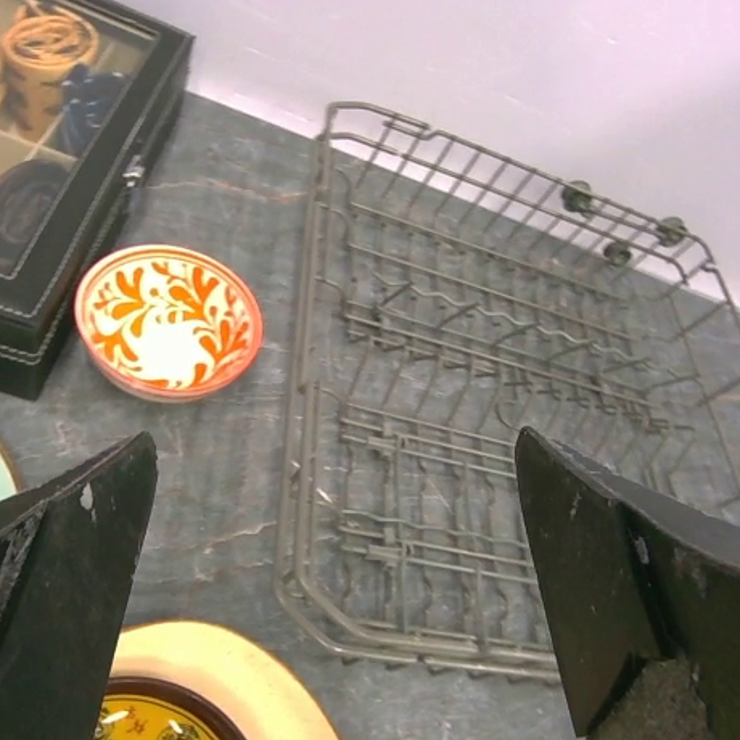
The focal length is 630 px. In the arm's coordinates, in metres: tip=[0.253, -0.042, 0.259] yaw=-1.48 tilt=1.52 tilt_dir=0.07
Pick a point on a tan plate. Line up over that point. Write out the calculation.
Tan plate: at (192, 689)
Spot straight below the gripper: (170, 656)
Error right in the picture ≈ 0.014 m
Error up in the picture ≈ -0.014 m
Picture right, in the arm's axes = (cos(yaw), sin(yaw)) = (cos(-1.48), sin(-1.48)) = (0.091, -0.996)
Picture up, in the arm's axes = (-sin(yaw), cos(yaw)) = (0.996, 0.091)
Move = error right × picture right + error up × picture up = 0.014 × (0.091, -0.996) + (-0.014) × (0.996, 0.091) = (-0.013, -0.015) m
Goal = tip + move = (0.253, -0.042) + (-0.013, -0.015) = (0.240, -0.057) m
Length of the move = √((-0.013)² + (-0.015)²) = 0.01985 m
Already lined up (within 0.02 m)? 0.01985 < 0.02, so yes
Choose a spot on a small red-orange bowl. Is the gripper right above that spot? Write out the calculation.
Small red-orange bowl: at (166, 319)
Spot straight below the gripper: (170, 656)
Error right in the picture ≈ -0.036 m
Error up in the picture ≈ 0.217 m
Picture right, in the arm's axes = (cos(yaw), sin(yaw)) = (cos(-1.48), sin(-1.48)) = (0.091, -0.996)
Picture up, in the arm's axes = (-sin(yaw), cos(yaw)) = (0.996, 0.091)
Move = error right × picture right + error up × picture up = -0.036 × (0.091, -0.996) + 0.217 × (0.996, 0.091) = (0.213, 0.056) m
Goal = tip + move = (0.253, -0.042) + (0.213, 0.056) = (0.466, 0.014) m
Length of the move = √(0.213² + 0.056²) = 0.220 m
Lined up (within 0.02 m)? 0.220 ≥ 0.02, so no
